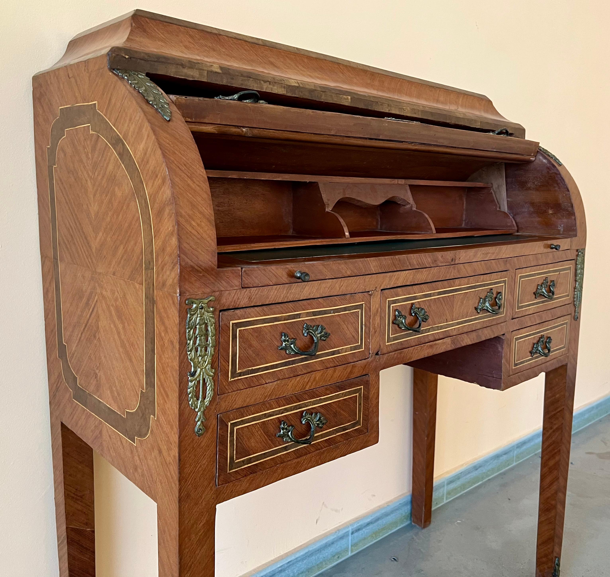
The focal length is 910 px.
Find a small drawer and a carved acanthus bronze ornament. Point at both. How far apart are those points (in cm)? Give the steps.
Small drawer: at (288, 424), depth ≈ 115.2 cm
Carved acanthus bronze ornament: at (200, 357), depth ≈ 104.2 cm
Offset across the image ≈ 13.5 cm
Depth offset = 115.2 − 104.2 = 11.0 cm
Total distance = √(offset across the image² + depth offset²) = √(13.5² + 11.0²) = 17.4 cm
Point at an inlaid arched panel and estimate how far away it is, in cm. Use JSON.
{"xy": [103, 271], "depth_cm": 113.9}
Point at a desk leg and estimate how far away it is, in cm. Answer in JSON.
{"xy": [423, 445], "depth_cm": 196.1}
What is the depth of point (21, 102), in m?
1.259
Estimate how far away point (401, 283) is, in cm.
125.8
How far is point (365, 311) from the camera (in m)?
1.217
